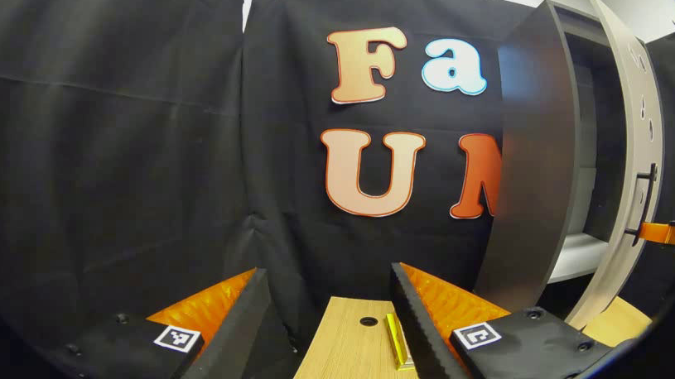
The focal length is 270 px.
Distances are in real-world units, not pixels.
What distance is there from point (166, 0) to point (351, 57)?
650 mm

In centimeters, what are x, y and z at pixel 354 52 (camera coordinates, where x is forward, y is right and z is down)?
(80.7, 6.3, -53.8)

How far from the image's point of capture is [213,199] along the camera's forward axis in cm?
72.3

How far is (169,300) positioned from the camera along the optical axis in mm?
529

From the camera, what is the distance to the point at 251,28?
82.0 centimetres

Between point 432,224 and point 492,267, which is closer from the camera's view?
point 492,267

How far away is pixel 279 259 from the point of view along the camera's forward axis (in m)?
0.959

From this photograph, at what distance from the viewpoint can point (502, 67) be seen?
58.2 cm

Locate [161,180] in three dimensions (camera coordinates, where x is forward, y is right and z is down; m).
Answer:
(0.528, -0.415, -0.007)

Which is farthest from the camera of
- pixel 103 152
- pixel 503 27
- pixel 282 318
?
pixel 282 318

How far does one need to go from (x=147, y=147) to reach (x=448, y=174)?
34.17 inches

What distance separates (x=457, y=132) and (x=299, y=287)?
90.3cm

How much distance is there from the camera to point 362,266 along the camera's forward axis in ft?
3.155

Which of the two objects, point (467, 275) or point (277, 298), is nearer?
point (467, 275)

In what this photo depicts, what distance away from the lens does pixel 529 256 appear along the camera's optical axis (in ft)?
1.497

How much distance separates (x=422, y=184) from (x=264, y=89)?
673 millimetres

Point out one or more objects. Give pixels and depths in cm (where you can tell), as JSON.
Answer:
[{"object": "cabinet", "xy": [534, 180], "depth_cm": 47.6}, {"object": "small yellow block", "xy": [398, 339]}, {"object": "handle", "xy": [645, 200]}]

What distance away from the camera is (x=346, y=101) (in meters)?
0.841
